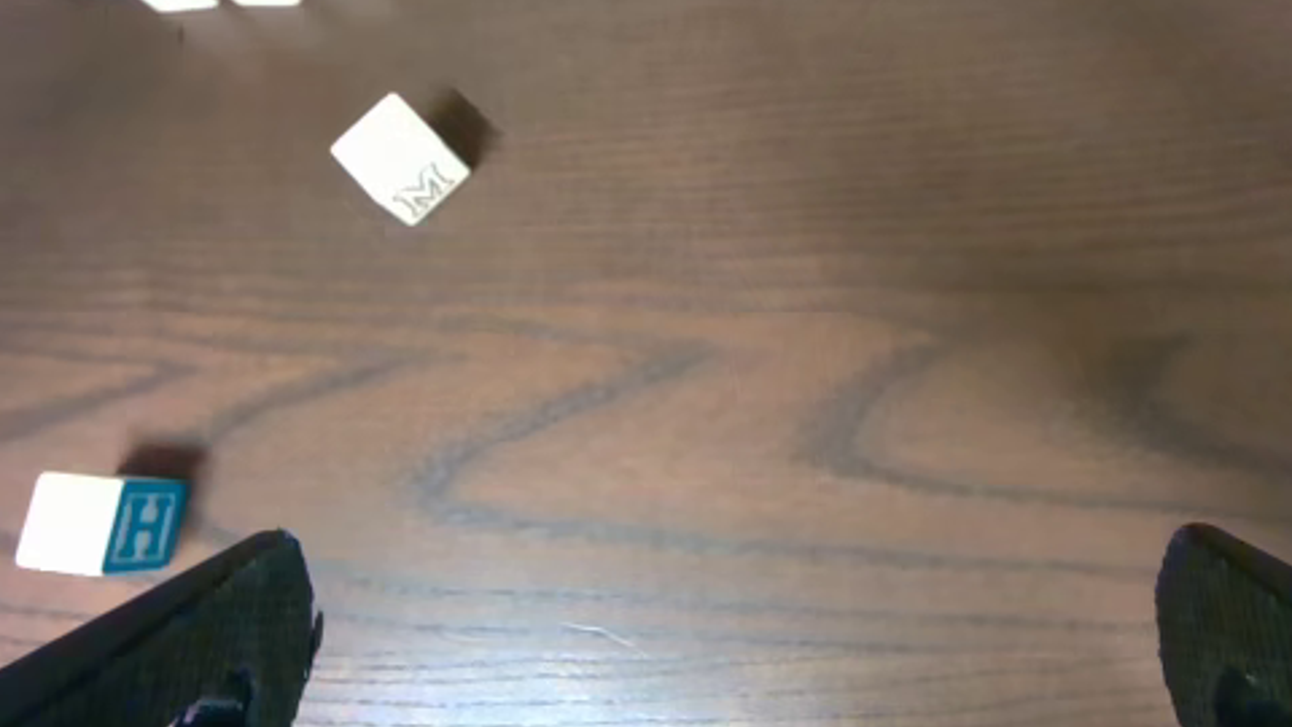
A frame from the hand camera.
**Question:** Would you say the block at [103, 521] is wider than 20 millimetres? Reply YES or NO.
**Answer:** YES

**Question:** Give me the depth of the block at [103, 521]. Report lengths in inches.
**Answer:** Depth: 11.1 inches.

